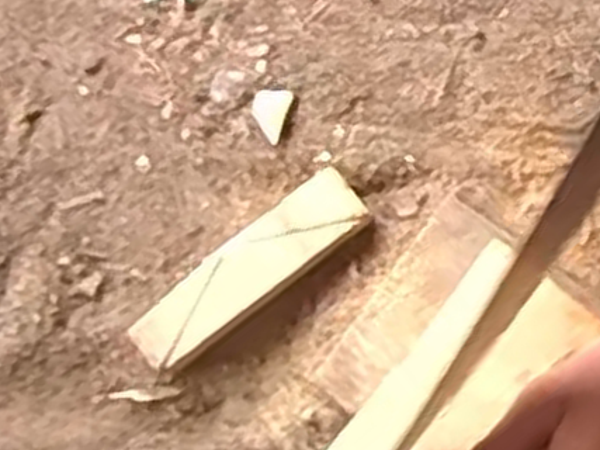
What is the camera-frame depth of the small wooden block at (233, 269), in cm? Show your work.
Edge pixels: (140, 354), (352, 189)
Real size across the view ≈ 13.3 cm
Size in the image = √((352 - 140)² + (354 - 189)²) = 269 px
Focal length ≈ 1060 px
Depth = focal length × real size / size in the image = 1060 × 13.3 / 269 = 52.4 cm
